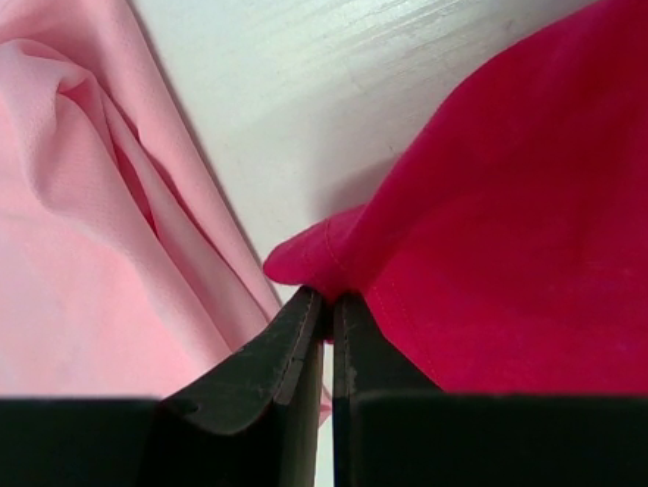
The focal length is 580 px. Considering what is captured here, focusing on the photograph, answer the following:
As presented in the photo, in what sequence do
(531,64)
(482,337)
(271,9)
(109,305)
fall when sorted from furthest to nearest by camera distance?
(109,305) → (482,337) → (271,9) → (531,64)

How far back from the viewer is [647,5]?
12.8 centimetres

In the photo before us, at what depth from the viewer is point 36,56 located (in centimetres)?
18.3

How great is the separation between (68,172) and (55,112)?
0.021 m

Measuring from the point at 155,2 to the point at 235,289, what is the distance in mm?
103

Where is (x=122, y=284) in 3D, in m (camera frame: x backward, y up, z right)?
(-0.229, -0.016, -0.079)

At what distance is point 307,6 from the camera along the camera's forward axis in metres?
0.166

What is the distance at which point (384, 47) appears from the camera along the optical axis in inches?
6.42

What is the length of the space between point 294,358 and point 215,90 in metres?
0.122

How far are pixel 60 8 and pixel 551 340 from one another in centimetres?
19.2

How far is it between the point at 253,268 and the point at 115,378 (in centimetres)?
9.2

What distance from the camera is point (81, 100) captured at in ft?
0.628

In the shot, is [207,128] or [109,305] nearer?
[207,128]

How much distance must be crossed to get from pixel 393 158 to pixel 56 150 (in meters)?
0.107

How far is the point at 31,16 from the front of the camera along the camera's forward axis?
0.613ft

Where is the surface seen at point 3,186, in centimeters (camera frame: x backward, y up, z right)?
(-21.7, 2.1, -11.9)

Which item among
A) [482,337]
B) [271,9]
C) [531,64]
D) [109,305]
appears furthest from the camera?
[109,305]

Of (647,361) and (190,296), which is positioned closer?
(647,361)

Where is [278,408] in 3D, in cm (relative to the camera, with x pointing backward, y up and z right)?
(-7.3, -2.1, -0.6)

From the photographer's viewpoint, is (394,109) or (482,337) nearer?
(394,109)

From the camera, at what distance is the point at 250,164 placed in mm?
201

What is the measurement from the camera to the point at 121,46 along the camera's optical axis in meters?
0.187

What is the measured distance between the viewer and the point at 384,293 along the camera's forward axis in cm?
19.2
